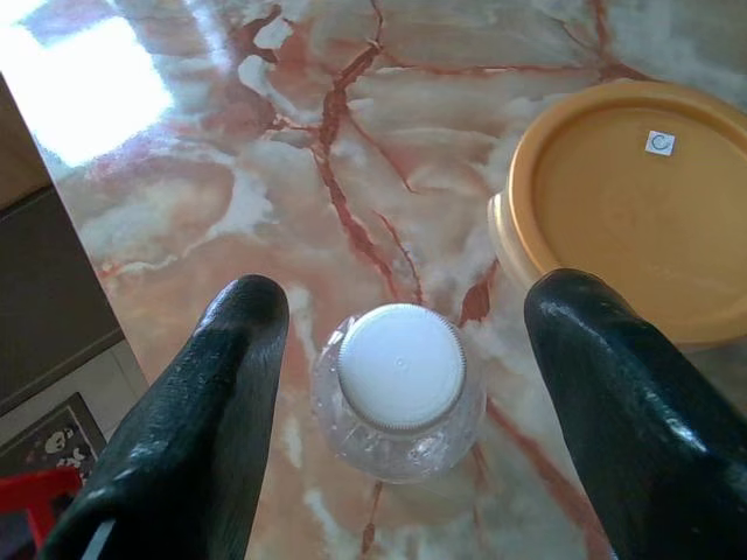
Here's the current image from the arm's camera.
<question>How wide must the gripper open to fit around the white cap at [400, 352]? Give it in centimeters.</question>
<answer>2.9 cm</answer>
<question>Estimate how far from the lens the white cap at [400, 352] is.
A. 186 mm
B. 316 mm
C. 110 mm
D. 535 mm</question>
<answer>C</answer>
